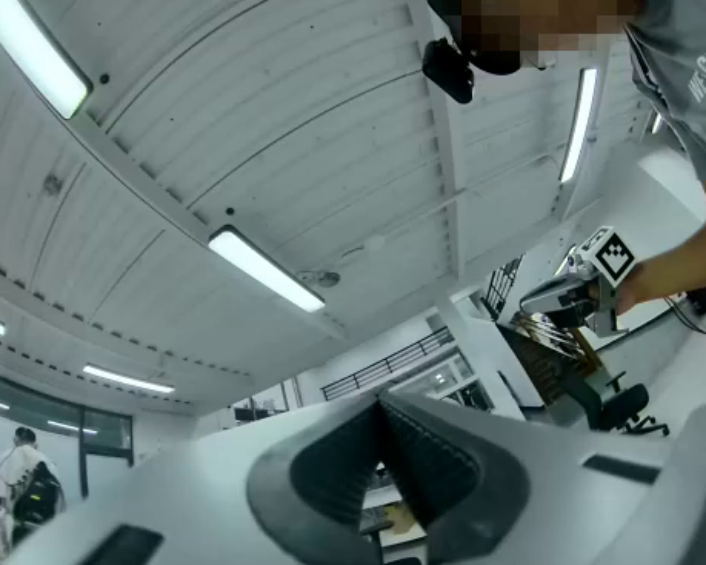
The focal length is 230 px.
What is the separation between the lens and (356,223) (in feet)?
7.189

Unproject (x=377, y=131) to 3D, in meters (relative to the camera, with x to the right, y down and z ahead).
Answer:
(0.167, -1.146, 1.567)

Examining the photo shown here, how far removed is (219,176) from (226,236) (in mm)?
471

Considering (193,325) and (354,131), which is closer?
(354,131)

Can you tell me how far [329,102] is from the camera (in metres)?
1.322

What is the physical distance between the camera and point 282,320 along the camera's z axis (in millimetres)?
2991

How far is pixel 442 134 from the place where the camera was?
65.75 inches

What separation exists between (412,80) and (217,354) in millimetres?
3901

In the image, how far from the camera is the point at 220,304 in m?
2.404

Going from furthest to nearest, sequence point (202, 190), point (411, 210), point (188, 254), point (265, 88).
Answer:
1. point (411, 210)
2. point (188, 254)
3. point (202, 190)
4. point (265, 88)

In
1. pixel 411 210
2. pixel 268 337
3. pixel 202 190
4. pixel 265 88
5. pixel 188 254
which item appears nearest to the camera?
pixel 265 88

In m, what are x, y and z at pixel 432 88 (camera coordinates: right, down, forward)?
(0.557, -1.442, 1.350)

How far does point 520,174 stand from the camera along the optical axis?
7.459 feet

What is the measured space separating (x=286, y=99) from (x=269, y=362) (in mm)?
3693

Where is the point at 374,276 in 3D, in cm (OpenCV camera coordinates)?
(26.9, -7.7, 290.7)

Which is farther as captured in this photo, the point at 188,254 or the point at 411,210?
the point at 411,210

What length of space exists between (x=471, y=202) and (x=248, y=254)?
2396 millimetres

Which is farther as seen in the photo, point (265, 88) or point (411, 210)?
point (411, 210)

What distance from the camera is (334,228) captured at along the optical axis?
2.154 metres

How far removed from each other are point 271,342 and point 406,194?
8.929ft

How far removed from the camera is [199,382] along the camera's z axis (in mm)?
3566

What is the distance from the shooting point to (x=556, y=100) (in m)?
1.552

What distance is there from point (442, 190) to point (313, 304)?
5.710 feet
